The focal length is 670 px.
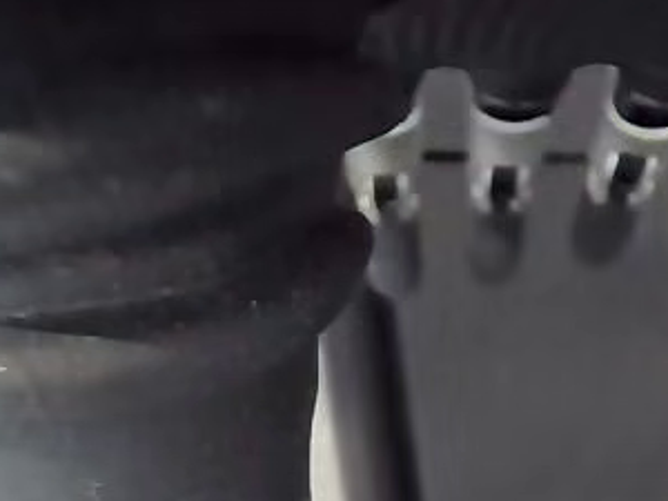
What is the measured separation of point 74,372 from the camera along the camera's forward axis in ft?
0.186

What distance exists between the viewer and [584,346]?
323 millimetres

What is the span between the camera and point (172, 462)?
6.2 cm

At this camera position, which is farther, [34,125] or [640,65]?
[640,65]

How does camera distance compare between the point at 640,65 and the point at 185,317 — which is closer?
the point at 185,317

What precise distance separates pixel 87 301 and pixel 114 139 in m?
0.013

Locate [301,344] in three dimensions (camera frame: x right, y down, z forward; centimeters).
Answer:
(-0.3, 0.9, 6.7)

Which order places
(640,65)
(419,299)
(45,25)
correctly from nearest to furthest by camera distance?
(45,25) < (640,65) < (419,299)

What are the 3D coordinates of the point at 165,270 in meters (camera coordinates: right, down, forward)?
(-0.013, 0.002, 0.057)

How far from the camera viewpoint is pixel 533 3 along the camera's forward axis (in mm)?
72

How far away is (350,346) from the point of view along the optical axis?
0.907 ft

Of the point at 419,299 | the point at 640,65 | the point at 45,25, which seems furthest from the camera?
the point at 419,299

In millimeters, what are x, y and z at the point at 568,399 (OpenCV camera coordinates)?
(118, 74, 316)

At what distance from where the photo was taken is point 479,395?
0.977 ft

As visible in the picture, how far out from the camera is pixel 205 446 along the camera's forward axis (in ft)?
0.206

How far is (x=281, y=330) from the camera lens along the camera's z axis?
2.48 inches

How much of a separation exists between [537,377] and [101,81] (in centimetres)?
29.3

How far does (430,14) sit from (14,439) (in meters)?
0.055

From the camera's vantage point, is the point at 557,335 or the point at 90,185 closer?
the point at 90,185

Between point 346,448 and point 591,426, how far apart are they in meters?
0.137

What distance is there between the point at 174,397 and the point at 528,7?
53 mm

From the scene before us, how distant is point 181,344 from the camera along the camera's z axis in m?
0.059
